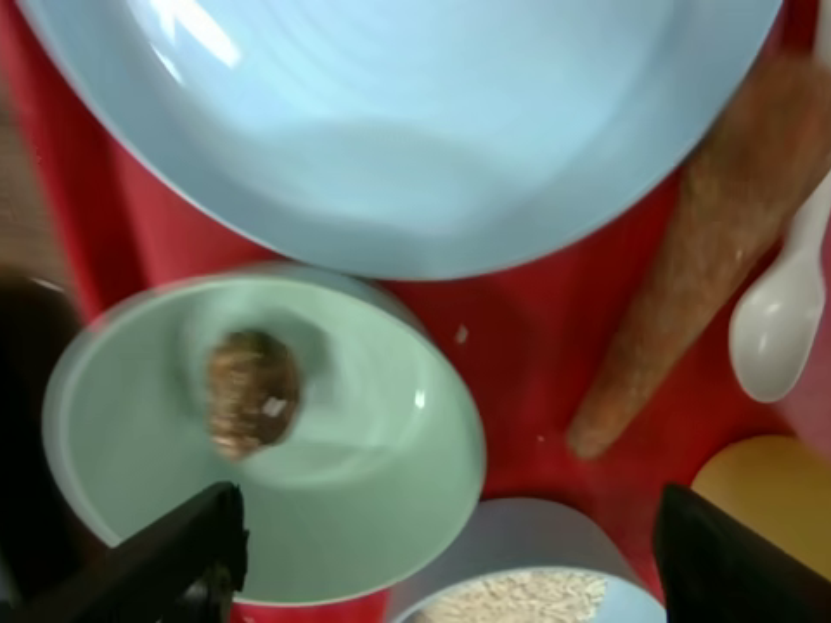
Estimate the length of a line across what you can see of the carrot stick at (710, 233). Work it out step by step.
Physical size ≈ 13.7 cm
Edge pixels: (566, 437), (827, 68)
Size in the image = √((827 - 566)² + (437 - 68)²) = 452 px
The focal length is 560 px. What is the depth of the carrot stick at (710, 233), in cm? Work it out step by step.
Distance = focal length · physical size / size in the image = 560 · 13.7 / 452 = 17.0 cm
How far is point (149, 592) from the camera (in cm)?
6.8
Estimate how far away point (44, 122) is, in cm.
14.8
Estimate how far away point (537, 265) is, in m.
0.19
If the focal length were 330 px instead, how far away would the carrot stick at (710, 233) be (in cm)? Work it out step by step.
Distance = focal length · physical size / size in the image = 330 · 13.7 / 452 = 10.0 cm
